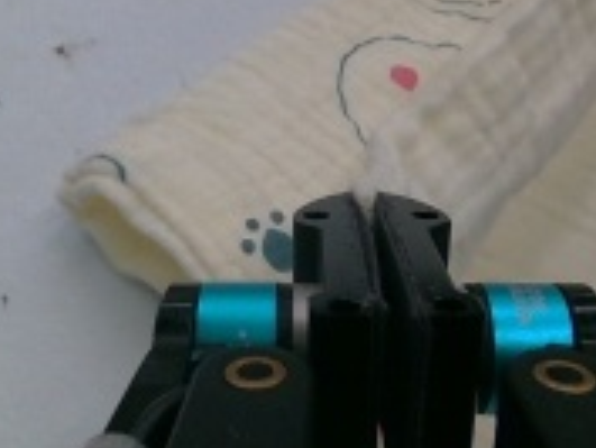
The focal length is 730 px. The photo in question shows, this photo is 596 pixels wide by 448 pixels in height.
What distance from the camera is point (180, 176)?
0.594 feet

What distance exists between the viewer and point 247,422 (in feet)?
0.213

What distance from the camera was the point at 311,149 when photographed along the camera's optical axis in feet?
0.641

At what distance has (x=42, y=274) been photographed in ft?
0.562

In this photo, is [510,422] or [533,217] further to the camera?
[533,217]

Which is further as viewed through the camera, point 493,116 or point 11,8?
point 11,8

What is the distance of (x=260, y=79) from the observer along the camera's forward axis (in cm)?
21.4

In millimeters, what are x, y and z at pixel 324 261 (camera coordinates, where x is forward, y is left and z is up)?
(93, -3, -5)

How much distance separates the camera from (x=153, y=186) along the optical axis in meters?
0.175

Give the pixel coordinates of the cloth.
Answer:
(594,38)

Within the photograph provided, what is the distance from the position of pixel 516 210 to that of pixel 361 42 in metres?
0.074

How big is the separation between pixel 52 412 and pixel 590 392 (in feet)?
0.379

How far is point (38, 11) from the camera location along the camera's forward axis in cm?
23.4

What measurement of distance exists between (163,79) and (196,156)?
4.2 centimetres

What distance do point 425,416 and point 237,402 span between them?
25 mm

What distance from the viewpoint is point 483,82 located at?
171mm

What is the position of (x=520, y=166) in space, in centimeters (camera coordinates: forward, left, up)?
(18.4, -5.6, 1.4)
